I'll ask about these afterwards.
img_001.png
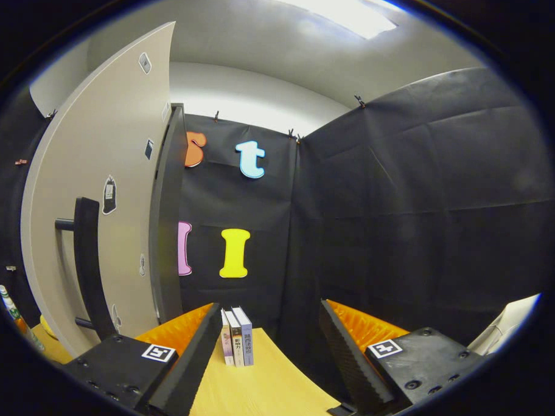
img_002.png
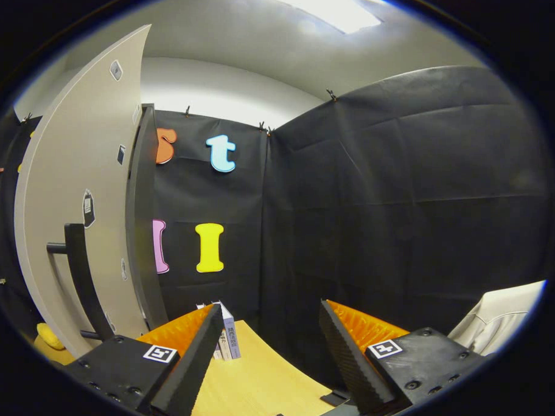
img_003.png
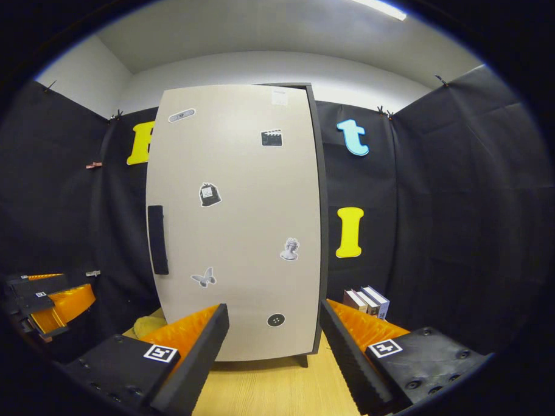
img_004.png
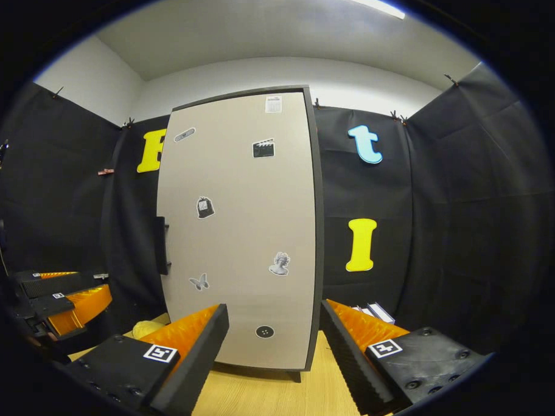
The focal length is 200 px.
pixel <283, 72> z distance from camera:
43.1 in
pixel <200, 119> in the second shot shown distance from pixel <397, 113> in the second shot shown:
40.5 in
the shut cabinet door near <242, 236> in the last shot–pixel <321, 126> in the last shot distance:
35.7 in
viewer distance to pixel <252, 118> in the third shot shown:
13.8 in
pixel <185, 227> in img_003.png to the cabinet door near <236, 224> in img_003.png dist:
3.6 in
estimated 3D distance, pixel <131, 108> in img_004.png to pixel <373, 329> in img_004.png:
68.4 in
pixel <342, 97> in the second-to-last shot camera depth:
41.3 in
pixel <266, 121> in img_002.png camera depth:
52.1 in
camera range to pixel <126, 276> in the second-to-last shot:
26.1 in
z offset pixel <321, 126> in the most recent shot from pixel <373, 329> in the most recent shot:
36.1 in
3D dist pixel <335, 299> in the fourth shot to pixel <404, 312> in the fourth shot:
17.4 in
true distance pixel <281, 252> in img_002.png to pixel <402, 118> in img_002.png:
35.4 in
